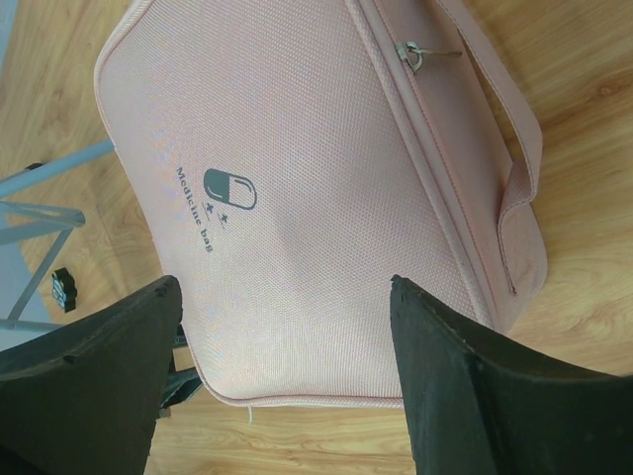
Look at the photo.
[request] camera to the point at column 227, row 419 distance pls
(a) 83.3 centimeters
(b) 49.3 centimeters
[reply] b
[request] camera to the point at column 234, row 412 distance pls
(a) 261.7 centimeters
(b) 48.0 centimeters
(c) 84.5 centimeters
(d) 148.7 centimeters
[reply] b
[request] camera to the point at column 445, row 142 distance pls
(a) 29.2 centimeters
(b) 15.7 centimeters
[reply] b
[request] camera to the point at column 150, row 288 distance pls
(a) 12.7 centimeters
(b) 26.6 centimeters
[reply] a
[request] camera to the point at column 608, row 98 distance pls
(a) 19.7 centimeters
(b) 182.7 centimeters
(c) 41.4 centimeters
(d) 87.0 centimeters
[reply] a
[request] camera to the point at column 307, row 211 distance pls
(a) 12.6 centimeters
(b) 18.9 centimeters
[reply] b
